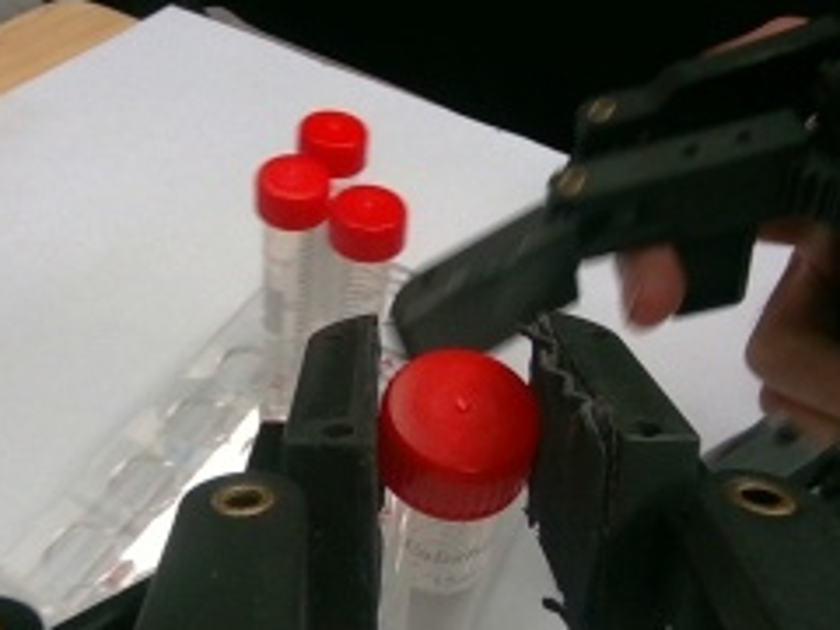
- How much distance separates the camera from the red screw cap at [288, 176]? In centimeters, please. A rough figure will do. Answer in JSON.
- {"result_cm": 20}
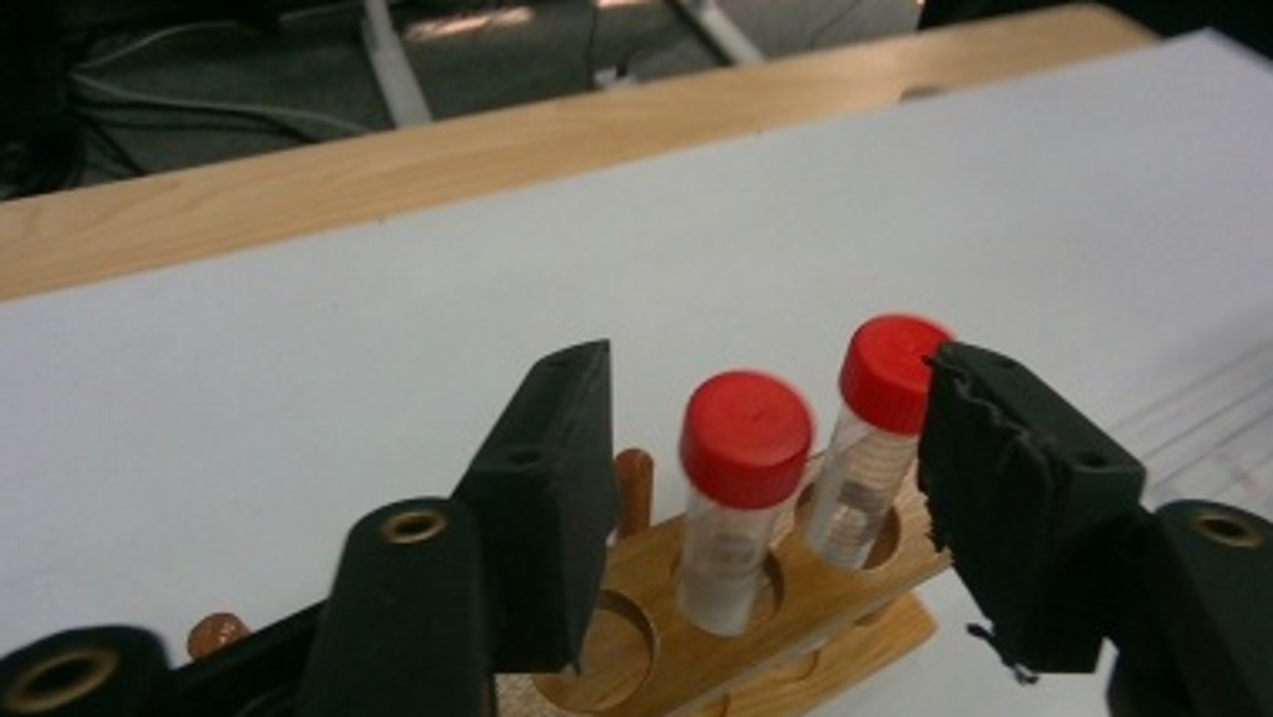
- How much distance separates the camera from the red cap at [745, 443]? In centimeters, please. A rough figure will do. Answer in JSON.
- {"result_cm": 11}
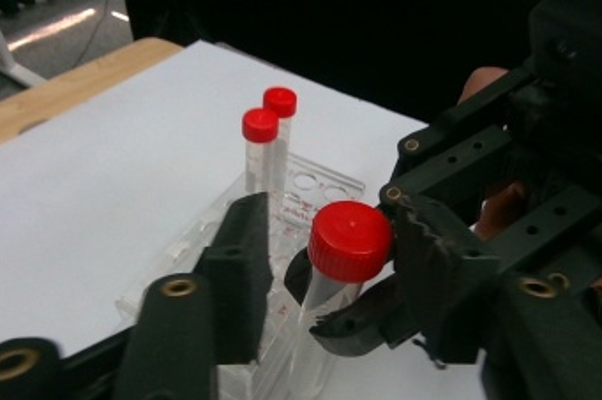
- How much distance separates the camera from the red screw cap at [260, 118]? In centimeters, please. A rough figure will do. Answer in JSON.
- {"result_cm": 22}
